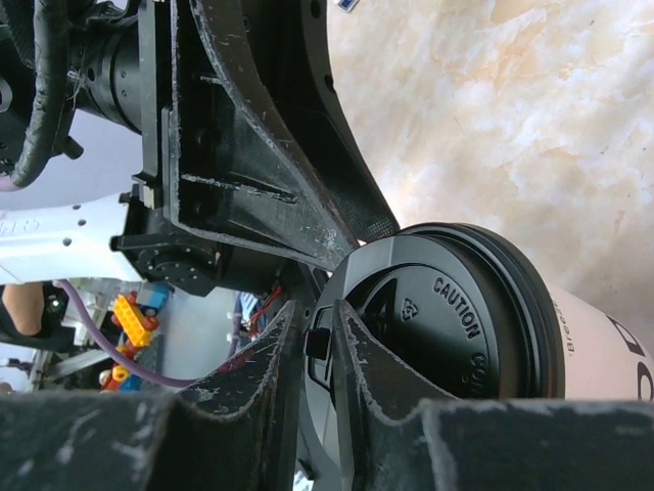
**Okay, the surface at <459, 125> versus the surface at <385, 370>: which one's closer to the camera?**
The surface at <385, 370>, by the look of it.

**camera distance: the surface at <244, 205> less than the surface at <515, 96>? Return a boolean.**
True

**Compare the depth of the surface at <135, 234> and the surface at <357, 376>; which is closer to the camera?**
The surface at <357, 376>, it seems.

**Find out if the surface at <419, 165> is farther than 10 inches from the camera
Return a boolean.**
True

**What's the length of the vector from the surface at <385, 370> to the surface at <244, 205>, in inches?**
The distance is about 4.1 inches.

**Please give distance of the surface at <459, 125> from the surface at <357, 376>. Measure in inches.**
Estimated: 10.1 inches.

